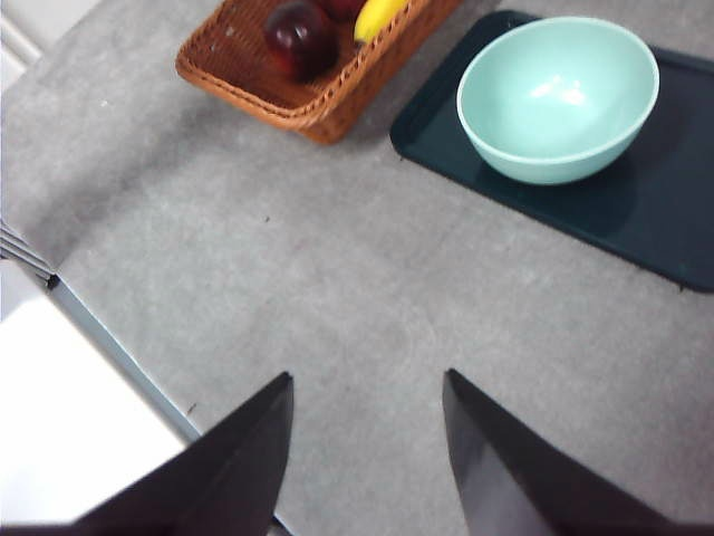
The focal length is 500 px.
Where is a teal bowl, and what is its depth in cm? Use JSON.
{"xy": [556, 97], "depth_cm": 37.7}
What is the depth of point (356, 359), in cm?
33.9
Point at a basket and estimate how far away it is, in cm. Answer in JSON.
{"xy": [224, 60], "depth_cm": 48.6}
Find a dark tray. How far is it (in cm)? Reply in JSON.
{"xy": [645, 209], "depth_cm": 32.4}
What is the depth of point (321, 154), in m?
0.44
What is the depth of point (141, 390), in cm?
38.7
